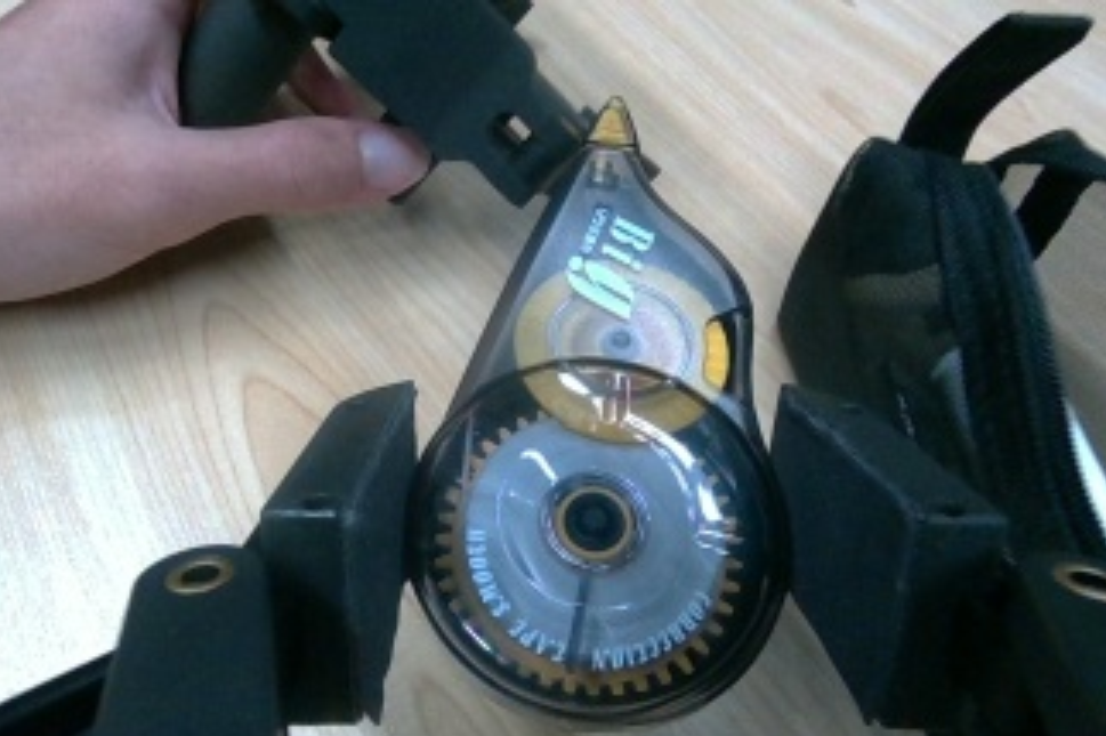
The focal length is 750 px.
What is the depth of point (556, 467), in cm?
9.0
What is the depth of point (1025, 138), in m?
0.263
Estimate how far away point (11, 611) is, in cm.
15.8
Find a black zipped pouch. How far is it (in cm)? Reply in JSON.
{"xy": [974, 344], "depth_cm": 12.4}
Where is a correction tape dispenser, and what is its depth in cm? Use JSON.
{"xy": [600, 498], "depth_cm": 8.9}
